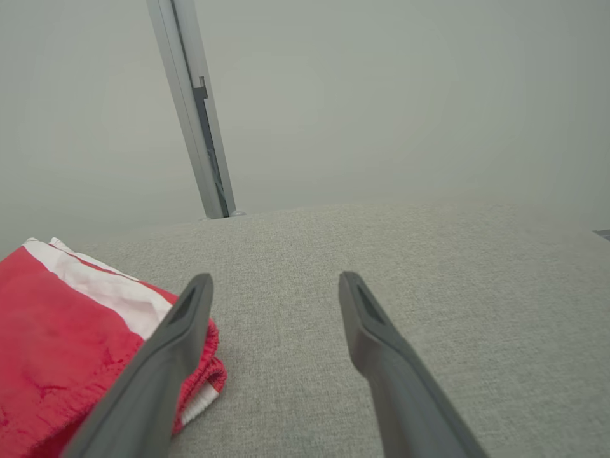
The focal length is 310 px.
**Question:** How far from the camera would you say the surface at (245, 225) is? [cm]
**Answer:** 34.9cm.

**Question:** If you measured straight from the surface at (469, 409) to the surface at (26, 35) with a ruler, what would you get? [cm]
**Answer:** 75.0cm.

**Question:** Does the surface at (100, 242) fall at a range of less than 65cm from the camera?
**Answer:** Yes.

